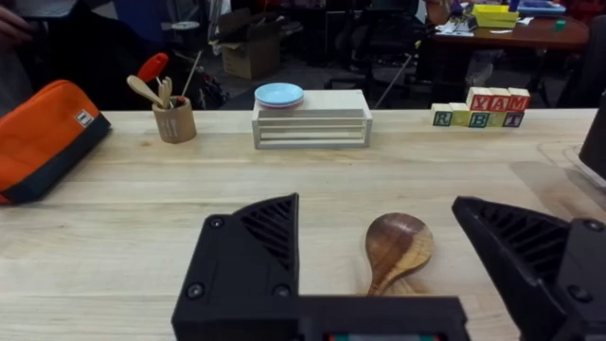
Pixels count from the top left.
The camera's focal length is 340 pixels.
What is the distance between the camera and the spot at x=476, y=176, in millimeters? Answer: 490mm
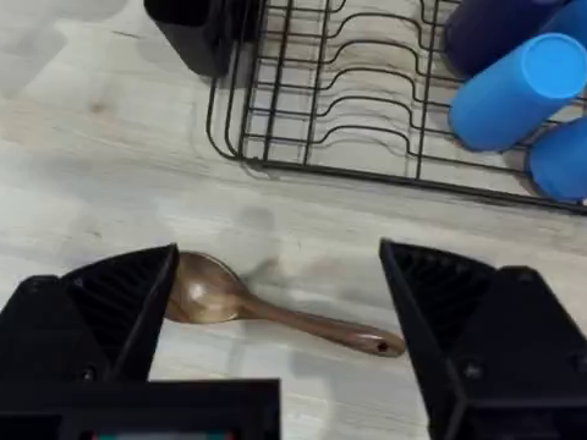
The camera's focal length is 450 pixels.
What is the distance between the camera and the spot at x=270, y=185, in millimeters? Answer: 446mm
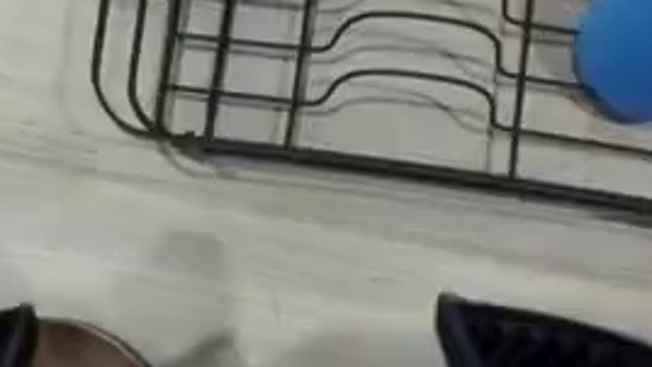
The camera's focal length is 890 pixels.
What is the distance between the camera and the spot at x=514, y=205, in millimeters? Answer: 456mm
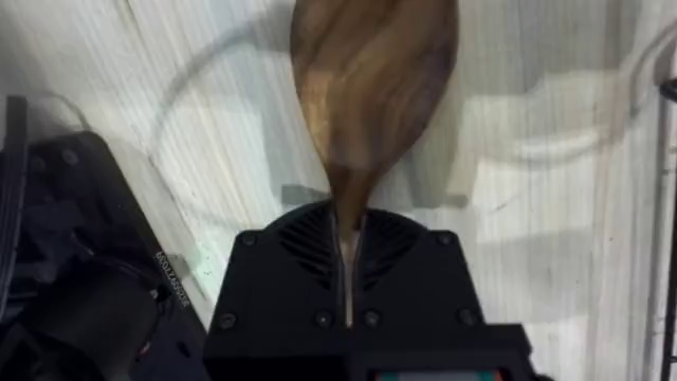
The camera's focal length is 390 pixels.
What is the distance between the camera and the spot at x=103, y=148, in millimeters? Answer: 203mm
